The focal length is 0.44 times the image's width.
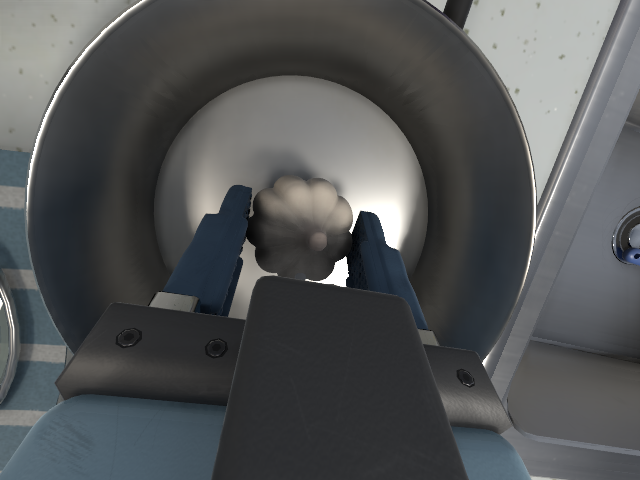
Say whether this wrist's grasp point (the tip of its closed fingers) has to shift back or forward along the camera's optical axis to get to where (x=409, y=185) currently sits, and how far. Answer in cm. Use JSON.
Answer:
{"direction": "forward", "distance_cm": 3.1}

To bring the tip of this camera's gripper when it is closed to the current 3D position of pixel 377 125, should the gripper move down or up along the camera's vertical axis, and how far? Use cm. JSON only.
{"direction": "up", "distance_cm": 5.9}

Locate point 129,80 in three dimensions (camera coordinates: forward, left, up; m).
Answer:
(0.114, 0.074, 0.062)

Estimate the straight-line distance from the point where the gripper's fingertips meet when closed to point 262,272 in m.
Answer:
0.053

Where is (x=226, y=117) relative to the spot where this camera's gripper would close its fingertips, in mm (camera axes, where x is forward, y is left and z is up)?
(10, 44, 60)

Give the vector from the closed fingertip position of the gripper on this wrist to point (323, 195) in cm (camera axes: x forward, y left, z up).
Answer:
(-2.1, -1.1, 1.1)

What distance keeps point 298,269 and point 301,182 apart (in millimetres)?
41

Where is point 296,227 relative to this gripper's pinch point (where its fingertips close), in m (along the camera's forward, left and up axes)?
(-0.028, 0.001, -0.005)

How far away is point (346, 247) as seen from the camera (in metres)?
0.146

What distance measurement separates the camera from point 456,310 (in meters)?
0.161

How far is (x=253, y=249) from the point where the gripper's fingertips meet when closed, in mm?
46

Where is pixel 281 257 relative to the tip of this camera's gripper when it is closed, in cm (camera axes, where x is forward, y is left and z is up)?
(-2.2, 0.8, -1.8)

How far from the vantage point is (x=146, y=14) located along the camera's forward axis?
0.317 ft

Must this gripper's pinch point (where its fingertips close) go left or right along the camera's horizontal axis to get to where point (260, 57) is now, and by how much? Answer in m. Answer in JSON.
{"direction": "left", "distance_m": 0.020}

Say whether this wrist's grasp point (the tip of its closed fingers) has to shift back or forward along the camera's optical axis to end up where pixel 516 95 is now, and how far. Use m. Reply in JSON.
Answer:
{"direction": "forward", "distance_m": 0.032}

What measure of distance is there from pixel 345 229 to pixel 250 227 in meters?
0.045

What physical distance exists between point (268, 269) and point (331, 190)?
48 millimetres

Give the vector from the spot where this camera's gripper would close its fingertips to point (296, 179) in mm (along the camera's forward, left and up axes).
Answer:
(-18, 2, 19)

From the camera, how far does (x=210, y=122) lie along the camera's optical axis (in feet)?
0.550

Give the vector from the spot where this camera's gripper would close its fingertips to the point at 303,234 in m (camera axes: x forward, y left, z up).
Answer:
(-0.031, -0.002, -0.008)
